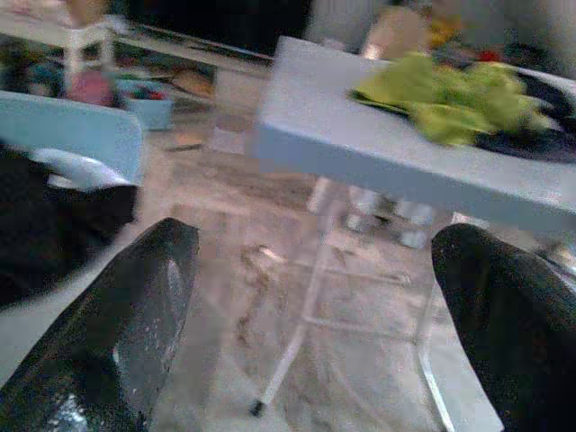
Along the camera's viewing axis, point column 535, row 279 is 7 centimeters out.
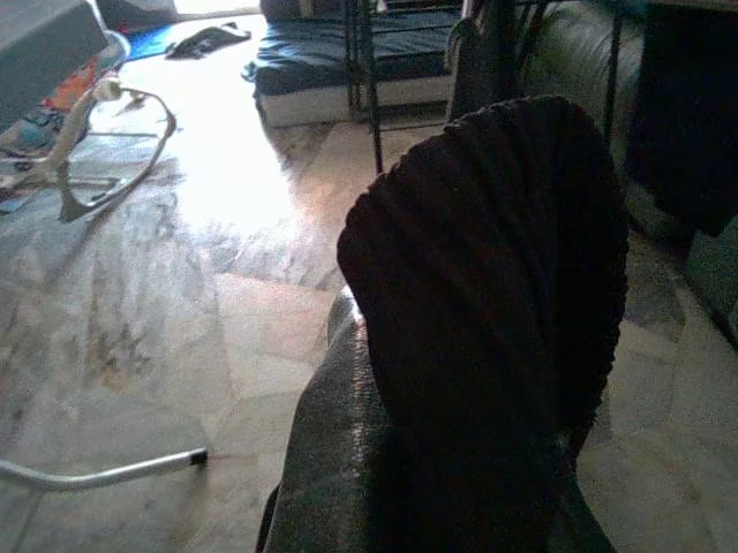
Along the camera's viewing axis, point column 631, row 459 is 84 centimeters out.
